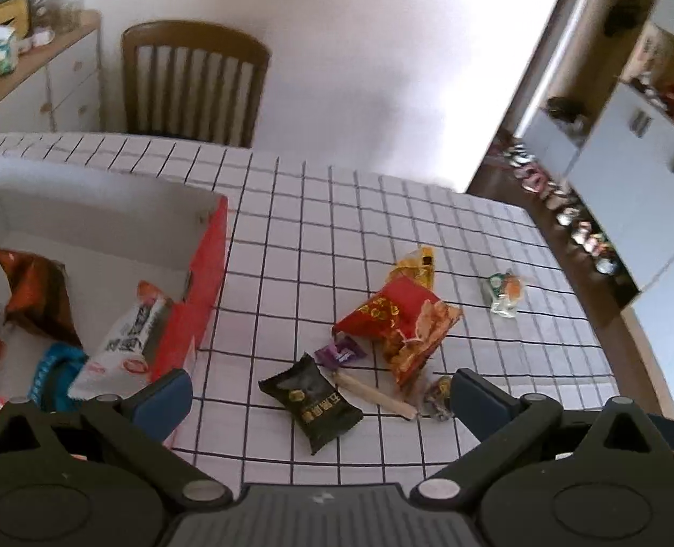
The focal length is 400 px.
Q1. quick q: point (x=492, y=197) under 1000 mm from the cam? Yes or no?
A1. no

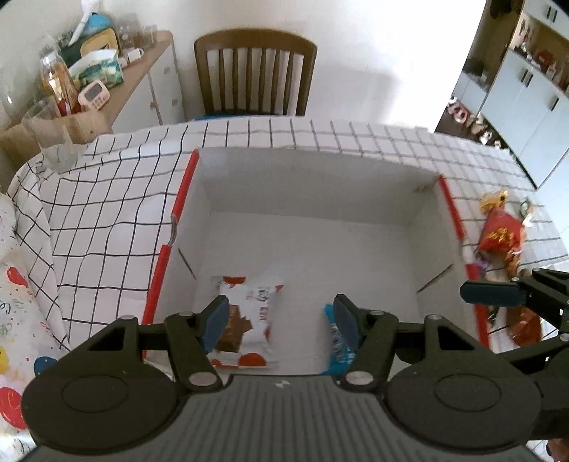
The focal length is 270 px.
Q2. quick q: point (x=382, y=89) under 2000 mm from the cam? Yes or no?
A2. yes

